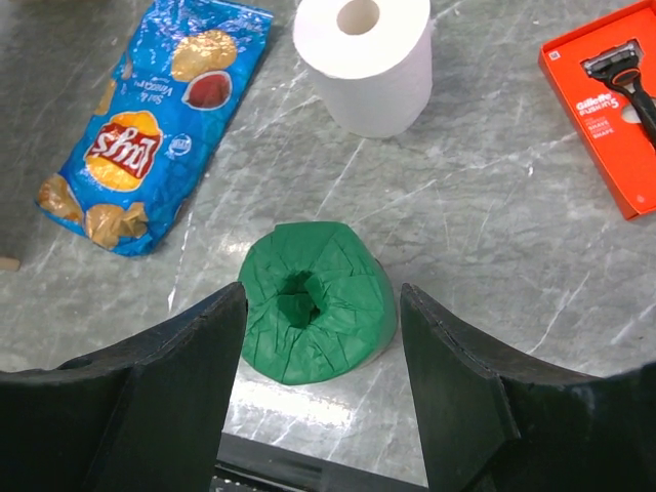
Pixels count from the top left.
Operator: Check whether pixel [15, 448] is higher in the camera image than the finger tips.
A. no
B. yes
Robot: A
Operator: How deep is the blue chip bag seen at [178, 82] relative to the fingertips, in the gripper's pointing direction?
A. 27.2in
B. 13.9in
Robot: B
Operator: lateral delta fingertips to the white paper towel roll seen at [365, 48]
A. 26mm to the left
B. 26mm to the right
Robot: B
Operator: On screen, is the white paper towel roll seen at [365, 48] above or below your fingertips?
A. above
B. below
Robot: A
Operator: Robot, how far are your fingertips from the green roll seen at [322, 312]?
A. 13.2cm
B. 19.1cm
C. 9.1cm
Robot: A
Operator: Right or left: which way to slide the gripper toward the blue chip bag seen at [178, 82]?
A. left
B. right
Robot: A
